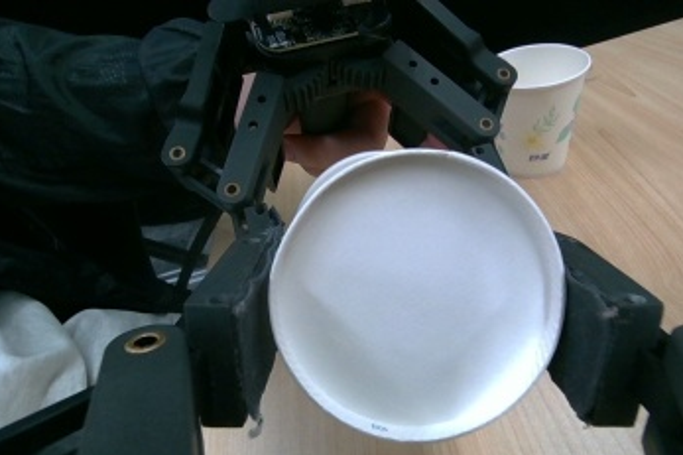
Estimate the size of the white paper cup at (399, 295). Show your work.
True span ≈ 5.5 cm
Edges: (270, 295), (563, 295)
Span in pixels = 563 − 270 = 293 px
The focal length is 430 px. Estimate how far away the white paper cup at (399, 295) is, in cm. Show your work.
Distance = focal length × true span / span in pixels = 430 × 5.5 / 293 = 8.1 cm
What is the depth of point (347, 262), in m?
0.080
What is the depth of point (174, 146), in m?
0.142
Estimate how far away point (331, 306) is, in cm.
8.1
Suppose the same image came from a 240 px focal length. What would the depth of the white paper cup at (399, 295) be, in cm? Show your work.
Distance = focal length × true span / span in pixels = 240 × 5.5 / 293 = 4.5 cm
